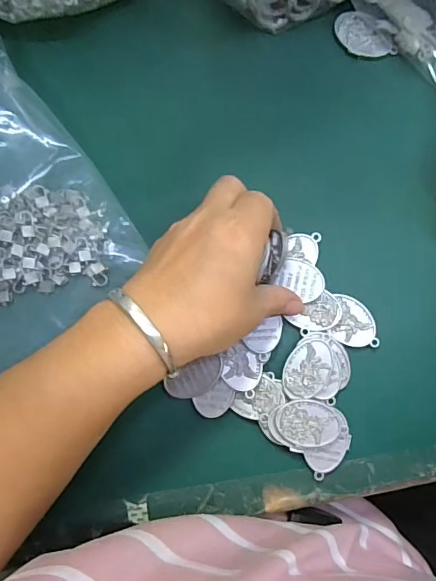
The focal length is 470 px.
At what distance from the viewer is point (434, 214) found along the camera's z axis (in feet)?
1.020

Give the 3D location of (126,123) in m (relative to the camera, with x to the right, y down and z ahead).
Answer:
(-0.061, -0.113, 0.340)

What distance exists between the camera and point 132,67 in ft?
1.134

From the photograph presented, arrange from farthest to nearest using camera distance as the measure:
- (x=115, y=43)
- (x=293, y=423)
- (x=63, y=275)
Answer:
(x=115, y=43) → (x=63, y=275) → (x=293, y=423)

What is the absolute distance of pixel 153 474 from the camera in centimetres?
29.8

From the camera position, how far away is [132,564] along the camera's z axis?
20.6 cm

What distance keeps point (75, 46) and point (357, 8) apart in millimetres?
195

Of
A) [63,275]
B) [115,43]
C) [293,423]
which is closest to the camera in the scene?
[293,423]

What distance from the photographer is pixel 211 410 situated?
297 millimetres

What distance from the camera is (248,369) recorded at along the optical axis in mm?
298

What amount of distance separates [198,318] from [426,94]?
23.9cm

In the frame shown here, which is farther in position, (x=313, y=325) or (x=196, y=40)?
(x=196, y=40)

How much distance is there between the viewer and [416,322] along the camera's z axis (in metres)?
0.309

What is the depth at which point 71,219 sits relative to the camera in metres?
0.319

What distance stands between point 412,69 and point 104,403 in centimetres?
30.4

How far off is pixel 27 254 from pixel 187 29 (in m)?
0.189

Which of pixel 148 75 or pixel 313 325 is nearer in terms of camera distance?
pixel 313 325

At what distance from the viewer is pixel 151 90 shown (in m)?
0.343

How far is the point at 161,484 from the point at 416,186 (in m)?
0.265

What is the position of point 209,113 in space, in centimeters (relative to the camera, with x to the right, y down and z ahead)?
(-0.4, -12.2, 34.1)

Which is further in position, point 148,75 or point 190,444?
point 148,75

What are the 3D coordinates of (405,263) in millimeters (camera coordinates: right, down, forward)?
(130, -18, 314)

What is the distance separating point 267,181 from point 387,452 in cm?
20.6
